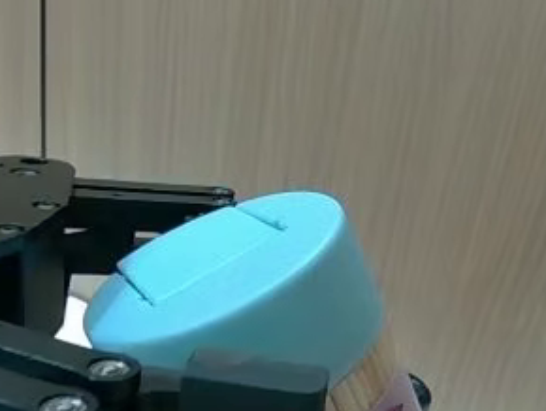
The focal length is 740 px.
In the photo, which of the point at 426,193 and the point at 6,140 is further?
the point at 6,140

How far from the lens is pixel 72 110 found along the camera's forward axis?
2.135ft

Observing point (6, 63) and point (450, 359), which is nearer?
point (450, 359)

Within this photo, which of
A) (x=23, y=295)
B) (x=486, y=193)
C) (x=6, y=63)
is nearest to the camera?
(x=23, y=295)

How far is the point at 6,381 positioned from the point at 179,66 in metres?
0.520

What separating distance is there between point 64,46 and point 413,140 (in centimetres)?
30.6

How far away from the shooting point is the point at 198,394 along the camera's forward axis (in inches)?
3.29

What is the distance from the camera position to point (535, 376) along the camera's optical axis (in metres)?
0.513

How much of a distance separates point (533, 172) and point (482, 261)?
73mm

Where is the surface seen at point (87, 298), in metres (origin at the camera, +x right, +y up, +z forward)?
(-0.173, -0.088, 0.706)

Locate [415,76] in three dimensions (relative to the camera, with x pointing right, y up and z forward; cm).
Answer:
(9.5, 8.6, 49.9)

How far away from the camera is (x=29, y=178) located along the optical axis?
0.506ft

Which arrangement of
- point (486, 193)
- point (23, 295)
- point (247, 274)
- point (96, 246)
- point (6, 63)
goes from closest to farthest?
point (247, 274) < point (23, 295) < point (96, 246) < point (486, 193) < point (6, 63)

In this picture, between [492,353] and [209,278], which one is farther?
[492,353]

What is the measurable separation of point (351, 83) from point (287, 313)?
435 millimetres

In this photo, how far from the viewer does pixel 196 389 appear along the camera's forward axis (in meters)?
0.084

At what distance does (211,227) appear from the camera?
0.413 ft

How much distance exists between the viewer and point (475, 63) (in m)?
0.477

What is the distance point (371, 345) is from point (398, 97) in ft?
1.355

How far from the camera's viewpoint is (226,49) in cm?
56.3

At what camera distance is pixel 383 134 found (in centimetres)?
52.0

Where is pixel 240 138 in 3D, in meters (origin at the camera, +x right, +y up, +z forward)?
(-0.024, 0.050, 0.578)

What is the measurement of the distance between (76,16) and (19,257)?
1.759 feet
